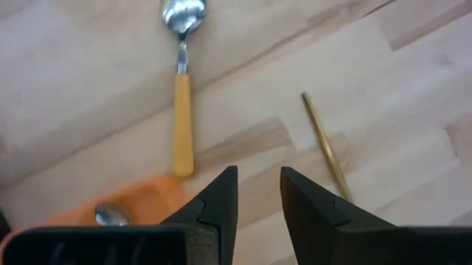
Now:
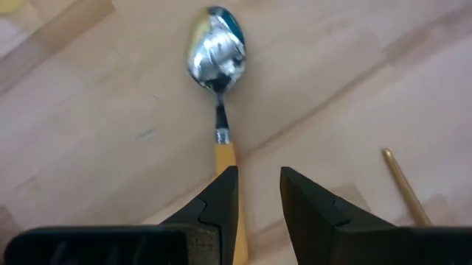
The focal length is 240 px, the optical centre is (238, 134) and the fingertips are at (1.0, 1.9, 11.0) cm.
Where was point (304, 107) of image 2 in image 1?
[245, 56]
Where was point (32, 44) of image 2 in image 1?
out of view
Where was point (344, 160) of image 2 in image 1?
[273, 99]
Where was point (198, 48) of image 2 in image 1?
[170, 5]
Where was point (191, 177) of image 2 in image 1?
[153, 104]
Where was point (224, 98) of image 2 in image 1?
[186, 43]
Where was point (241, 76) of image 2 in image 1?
[201, 27]
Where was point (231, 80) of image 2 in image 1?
[193, 28]
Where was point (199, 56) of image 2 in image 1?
[171, 11]
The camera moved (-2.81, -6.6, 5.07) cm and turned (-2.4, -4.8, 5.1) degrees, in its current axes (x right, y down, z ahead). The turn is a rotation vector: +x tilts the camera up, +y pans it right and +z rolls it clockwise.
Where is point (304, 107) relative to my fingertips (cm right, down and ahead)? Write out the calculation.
In image 1: (245, 56)
Lens distortion: small
Without the rotation = (245, 56) rotated by (2.4, 4.8, -5.1) degrees = (258, 43)
Shift in y = 43 - 107 = -64 px
Pixels from centre = 43 - 134 = -91 px
Depth = (focal length × move down - pixels from centre × move ahead) / shift = (240 × (-6.6) - (-91) × 5.07) / (-64) = (-1584 - (-461.37)) / (-64) = -1122.63 / (-64) = 17.5 cm
Right of the camera = (x - centre x) × depth / focal length = (304 - 238) × 17.5 / 240 = 4.8 cm
Down from the camera = (y - centre y) × depth / focal length = (107 - 134) × 17.5 / 240 = -2.0 cm
Offset = (right, down, depth) - fingertips = (4.8, -2.0, 17.5) - (1.0, 1.9, 11.0) = (3.8, -3.9, 6.5) cm
Would the fingertips close on that exact spot? no
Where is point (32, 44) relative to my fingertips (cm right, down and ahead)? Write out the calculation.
In image 1: out of view, so can't triangulate
Depth by eye ≈ 17.8 cm
Right of the camera ≈ -15.5 cm
Down from the camera ≈ -6.8 cm
Offset = (right, down, depth) - fingertips = (-15.5, -6.8, 17.8) - (1.0, 1.9, 11.0) = (-16.5, -8.7, 6.8) cm
Would the fingertips close on that exact spot? no
